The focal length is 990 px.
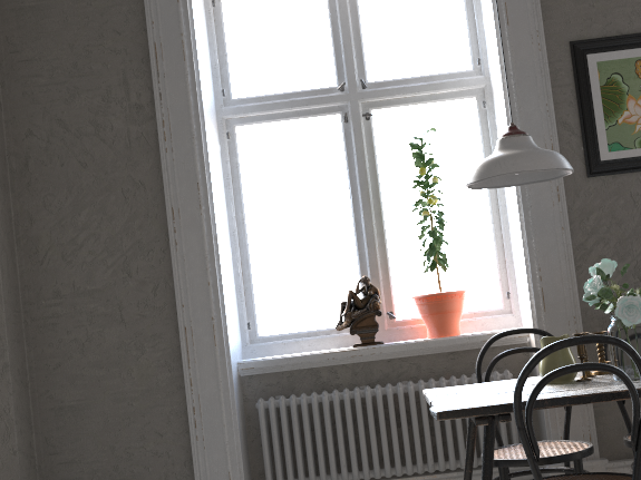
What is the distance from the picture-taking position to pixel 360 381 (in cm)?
456

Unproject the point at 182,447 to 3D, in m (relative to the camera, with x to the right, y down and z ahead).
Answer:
(-0.61, 0.92, 4.38)

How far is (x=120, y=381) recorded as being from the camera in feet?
14.5

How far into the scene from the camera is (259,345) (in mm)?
4757

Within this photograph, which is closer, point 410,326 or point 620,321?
point 620,321

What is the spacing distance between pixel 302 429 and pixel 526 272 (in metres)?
1.26

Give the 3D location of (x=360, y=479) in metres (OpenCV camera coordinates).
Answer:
(0.19, 1.11, 4.53)

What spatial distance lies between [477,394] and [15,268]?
2226 mm

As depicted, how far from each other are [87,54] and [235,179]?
90 centimetres

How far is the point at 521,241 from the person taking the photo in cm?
437

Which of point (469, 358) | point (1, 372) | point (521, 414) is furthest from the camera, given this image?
point (469, 358)

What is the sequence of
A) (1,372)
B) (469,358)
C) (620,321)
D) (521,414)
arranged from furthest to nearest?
(469,358), (1,372), (620,321), (521,414)

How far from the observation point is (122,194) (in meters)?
4.49

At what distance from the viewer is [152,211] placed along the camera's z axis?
4.47m

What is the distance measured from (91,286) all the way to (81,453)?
742mm

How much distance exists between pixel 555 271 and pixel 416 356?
760 mm

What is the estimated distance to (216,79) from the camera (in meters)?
4.87

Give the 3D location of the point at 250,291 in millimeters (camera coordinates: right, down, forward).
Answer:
(-340, 250, 4810)

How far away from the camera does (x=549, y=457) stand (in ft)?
11.8

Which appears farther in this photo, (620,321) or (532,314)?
(532,314)

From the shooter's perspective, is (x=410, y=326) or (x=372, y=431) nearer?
(x=372, y=431)

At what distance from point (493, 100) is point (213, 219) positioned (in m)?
1.47

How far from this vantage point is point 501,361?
14.9 ft
